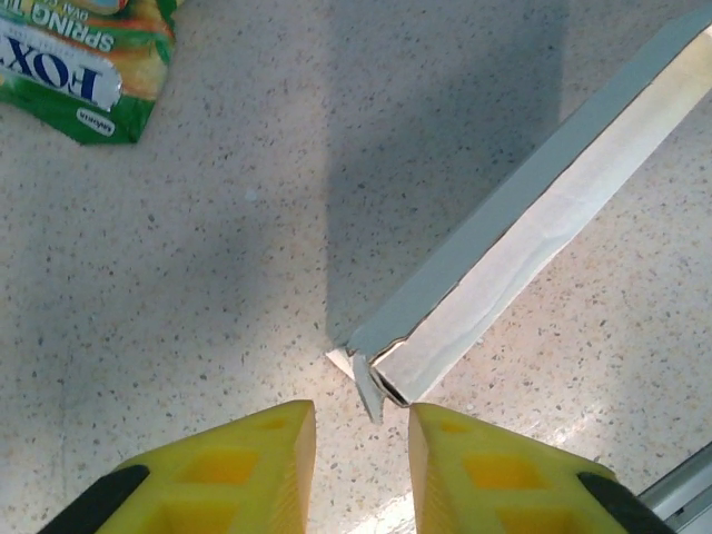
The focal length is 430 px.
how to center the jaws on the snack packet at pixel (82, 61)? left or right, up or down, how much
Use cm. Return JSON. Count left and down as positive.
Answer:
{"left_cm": 17.3, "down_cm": -6.5}
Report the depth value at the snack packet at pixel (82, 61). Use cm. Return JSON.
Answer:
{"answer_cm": 26.3}
